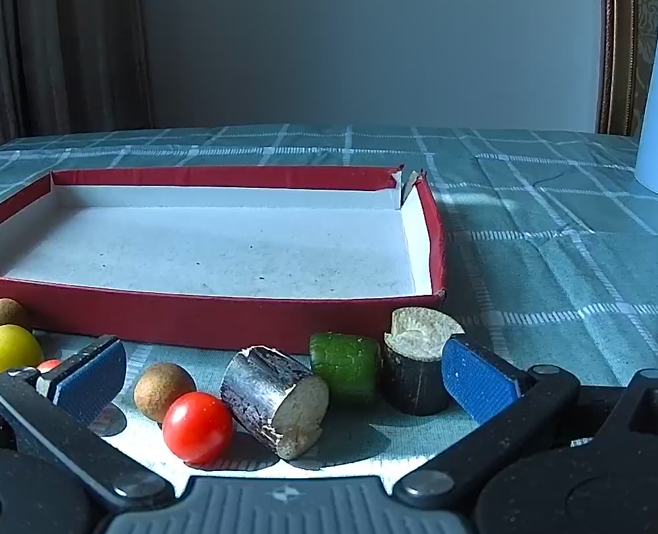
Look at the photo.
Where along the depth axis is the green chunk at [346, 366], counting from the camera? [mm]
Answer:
193 mm, roughly.
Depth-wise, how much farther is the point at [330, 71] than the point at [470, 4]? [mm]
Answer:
Roughly 179 mm farther from the camera.
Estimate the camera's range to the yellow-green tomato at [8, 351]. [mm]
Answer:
Around 185 mm.
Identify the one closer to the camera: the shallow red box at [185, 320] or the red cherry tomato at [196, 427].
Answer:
The red cherry tomato is nearer.
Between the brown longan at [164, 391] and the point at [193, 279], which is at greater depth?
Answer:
That would be the point at [193, 279].
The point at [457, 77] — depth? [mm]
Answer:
Its depth is about 1076 mm.
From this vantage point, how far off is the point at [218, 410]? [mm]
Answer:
Around 172 mm.
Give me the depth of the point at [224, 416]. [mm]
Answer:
Somewhere near 172 mm.
